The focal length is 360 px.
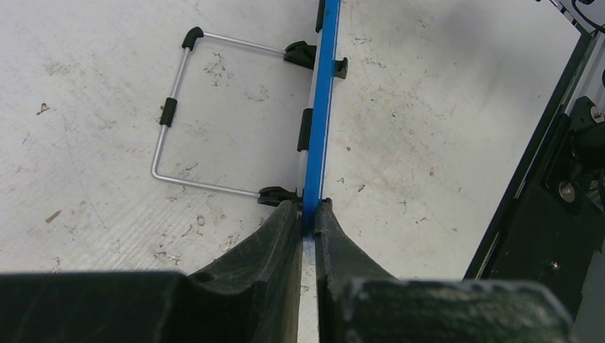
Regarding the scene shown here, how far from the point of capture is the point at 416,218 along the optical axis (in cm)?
39.7

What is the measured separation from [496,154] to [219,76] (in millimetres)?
354

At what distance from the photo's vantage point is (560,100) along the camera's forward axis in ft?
1.713

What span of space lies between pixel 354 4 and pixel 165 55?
236 millimetres

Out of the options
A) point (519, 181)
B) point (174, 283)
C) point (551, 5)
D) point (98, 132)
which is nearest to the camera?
point (174, 283)

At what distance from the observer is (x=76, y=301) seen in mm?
34

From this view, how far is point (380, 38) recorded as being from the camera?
0.445 metres

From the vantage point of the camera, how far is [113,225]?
306 mm

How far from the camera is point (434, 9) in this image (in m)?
0.489

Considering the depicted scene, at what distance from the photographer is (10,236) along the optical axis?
283mm

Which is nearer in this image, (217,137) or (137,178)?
(137,178)

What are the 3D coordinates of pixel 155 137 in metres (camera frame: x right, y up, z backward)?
(-0.133, 0.031, -0.333)

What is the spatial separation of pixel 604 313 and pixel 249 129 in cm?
50.2

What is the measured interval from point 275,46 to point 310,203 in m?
0.301

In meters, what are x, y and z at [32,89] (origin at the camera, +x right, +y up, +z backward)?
(-0.227, 0.069, -0.313)

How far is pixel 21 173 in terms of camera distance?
296 millimetres

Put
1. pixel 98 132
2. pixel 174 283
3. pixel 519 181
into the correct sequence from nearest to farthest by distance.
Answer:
pixel 174 283, pixel 98 132, pixel 519 181

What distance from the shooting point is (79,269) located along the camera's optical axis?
291 mm

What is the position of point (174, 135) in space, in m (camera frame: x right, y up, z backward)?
(-0.117, 0.033, -0.339)

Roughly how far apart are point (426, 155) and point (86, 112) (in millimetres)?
350

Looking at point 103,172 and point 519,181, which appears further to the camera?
point 519,181

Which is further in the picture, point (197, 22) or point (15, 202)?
point (197, 22)

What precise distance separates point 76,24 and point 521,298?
1.336 feet
